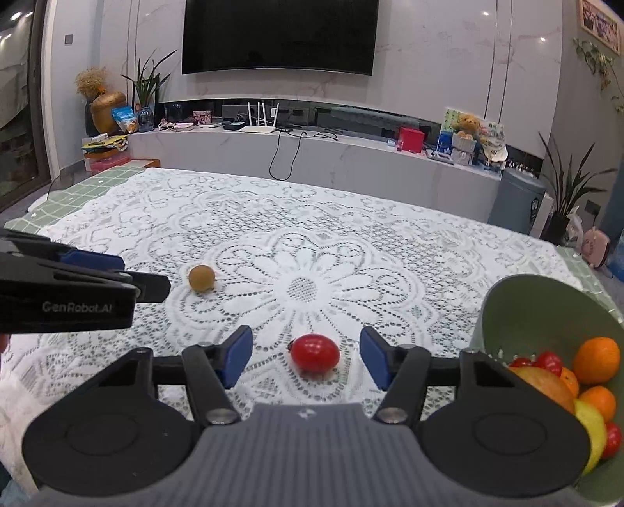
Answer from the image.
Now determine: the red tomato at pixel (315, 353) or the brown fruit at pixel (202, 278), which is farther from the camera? the brown fruit
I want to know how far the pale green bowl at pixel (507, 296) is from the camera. 7.3 inches
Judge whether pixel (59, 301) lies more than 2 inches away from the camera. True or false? true
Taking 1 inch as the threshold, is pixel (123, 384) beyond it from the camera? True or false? true
